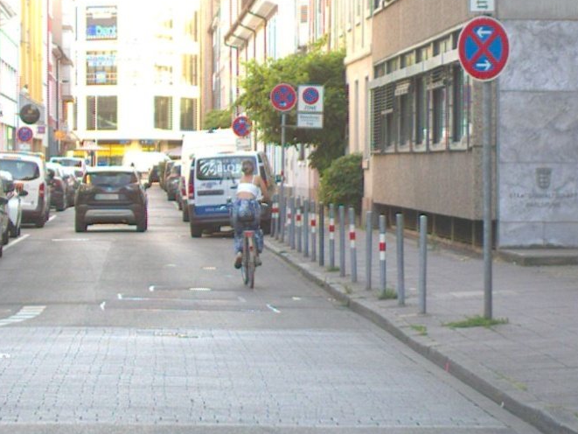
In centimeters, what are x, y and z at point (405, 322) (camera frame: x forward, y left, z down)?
(3028, -117, 105)

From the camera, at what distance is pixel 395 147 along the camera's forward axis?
69.9 metres

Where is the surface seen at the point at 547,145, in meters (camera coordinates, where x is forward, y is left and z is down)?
(46.14, -3.98, -1.09)

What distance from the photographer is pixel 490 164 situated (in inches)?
1893

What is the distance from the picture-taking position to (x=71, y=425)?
58.0 ft

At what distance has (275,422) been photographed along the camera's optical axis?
18362mm

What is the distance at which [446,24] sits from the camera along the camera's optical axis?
5588 centimetres

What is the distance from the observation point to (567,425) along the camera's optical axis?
59.4ft

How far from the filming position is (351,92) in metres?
66.3

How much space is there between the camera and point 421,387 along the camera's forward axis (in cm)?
2107

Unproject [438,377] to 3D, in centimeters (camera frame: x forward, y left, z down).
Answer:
(2202, -110, 117)

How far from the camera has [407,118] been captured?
63457 millimetres
